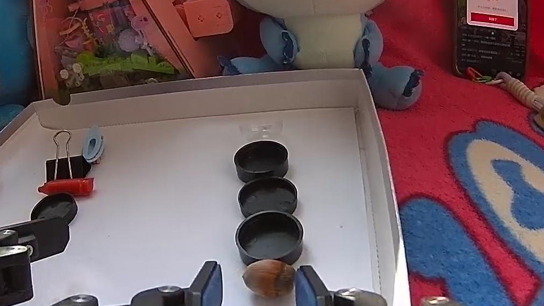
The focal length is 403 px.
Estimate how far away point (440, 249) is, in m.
0.188
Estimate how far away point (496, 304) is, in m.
0.157
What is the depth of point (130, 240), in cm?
22.1
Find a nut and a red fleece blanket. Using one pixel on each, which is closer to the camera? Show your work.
Nut: pixel (270, 277), depth: about 17.5 cm
Red fleece blanket: pixel (510, 165), depth: about 22.5 cm
Compare the depths: 17.5 < 22.5
Closer: nut
